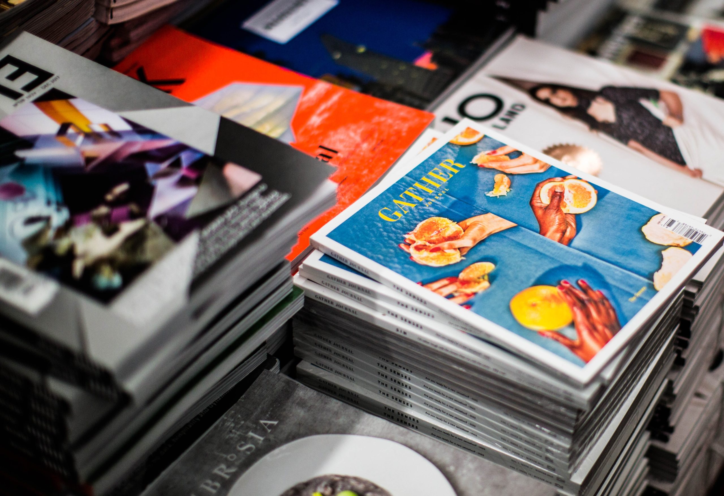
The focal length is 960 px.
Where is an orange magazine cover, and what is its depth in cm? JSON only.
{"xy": [284, 111], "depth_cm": 70.9}
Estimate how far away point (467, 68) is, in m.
0.813
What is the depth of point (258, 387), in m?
0.573
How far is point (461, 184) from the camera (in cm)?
61.7
